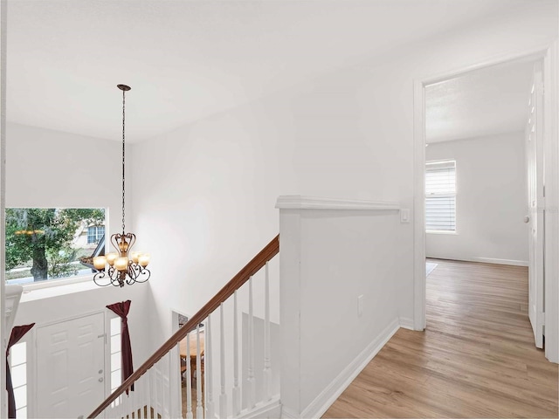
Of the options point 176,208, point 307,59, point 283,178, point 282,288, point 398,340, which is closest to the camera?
point 282,288

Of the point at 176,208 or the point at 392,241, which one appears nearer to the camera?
the point at 392,241

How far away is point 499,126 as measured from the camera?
4633 mm

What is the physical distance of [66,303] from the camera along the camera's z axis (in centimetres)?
450

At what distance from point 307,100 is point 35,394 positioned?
5436mm

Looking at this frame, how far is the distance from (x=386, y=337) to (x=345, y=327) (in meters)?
0.71

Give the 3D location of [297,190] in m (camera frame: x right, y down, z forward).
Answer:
(0.20, -0.21, 3.21)

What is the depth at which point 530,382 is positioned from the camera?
163cm

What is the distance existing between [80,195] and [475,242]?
703 cm

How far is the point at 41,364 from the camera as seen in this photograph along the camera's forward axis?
4.25 m

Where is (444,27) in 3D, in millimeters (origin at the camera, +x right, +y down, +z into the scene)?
(1229, -1360, 2193)

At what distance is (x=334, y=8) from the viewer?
2.03 meters

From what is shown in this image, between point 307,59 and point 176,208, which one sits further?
point 176,208

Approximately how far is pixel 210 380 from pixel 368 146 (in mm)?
2204

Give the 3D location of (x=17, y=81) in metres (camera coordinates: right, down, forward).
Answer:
(-2.69, -1.31, 3.01)

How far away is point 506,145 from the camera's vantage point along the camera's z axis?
500 centimetres

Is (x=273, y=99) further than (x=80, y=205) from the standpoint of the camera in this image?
No

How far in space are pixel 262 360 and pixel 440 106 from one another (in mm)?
3777

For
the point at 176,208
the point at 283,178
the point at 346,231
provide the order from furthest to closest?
the point at 176,208
the point at 283,178
the point at 346,231

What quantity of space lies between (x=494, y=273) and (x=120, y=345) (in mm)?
6140

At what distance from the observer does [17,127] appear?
14.3 ft

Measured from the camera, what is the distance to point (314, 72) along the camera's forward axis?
9.66ft

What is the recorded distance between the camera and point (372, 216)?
6.60ft
